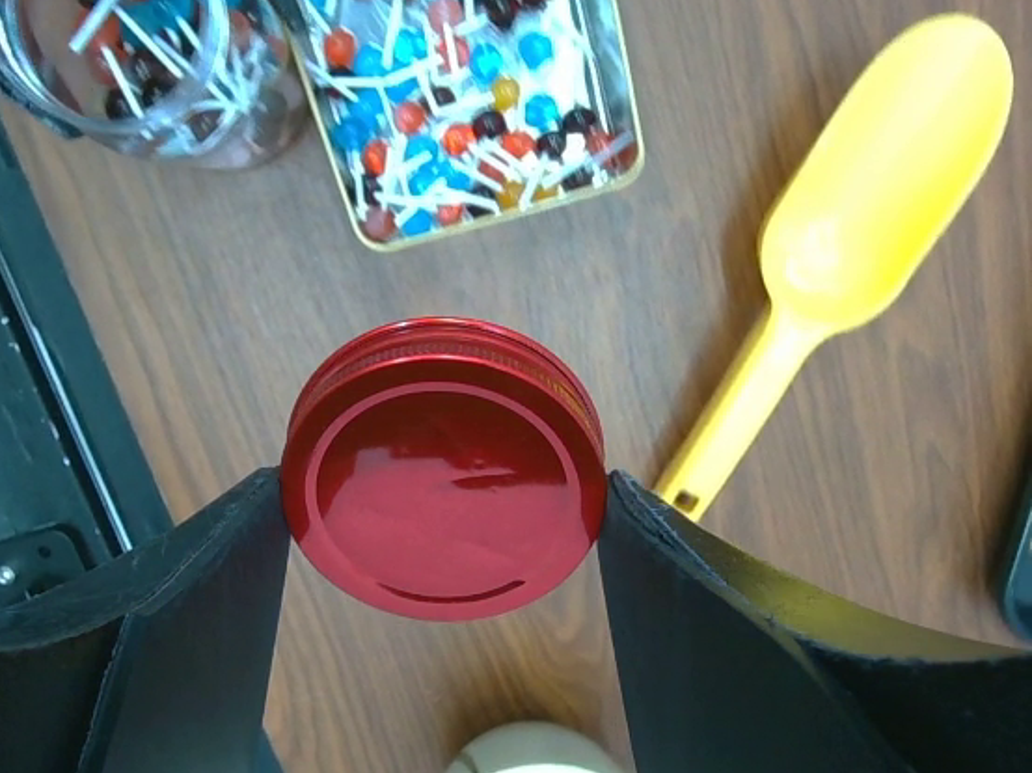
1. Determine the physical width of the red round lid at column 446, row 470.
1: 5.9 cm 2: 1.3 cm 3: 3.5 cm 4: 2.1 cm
1: 5.9 cm
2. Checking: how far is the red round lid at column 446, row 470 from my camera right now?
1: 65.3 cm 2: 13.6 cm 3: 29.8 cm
2: 13.6 cm
